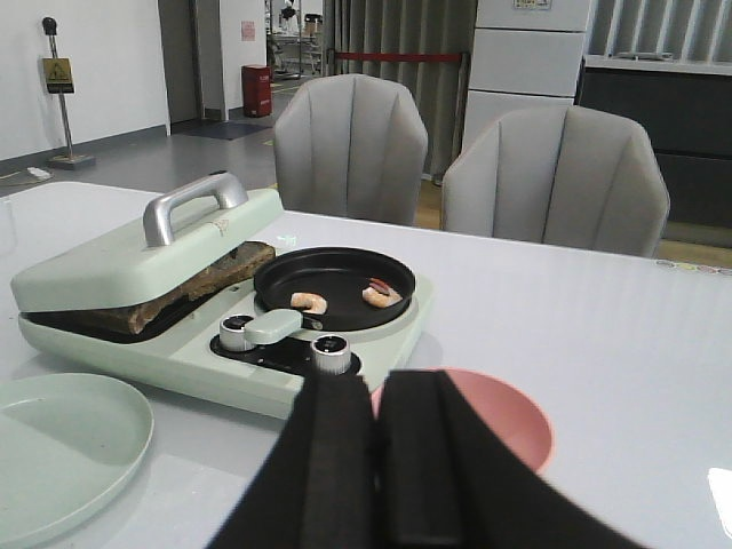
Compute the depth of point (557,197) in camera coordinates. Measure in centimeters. 132.1 cm
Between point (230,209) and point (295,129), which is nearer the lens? Point (230,209)
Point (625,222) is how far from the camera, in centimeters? 120.3 cm
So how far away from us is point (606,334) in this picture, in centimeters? 65.1 cm
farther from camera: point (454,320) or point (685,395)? Point (454,320)
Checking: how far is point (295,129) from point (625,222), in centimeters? 101.4 cm
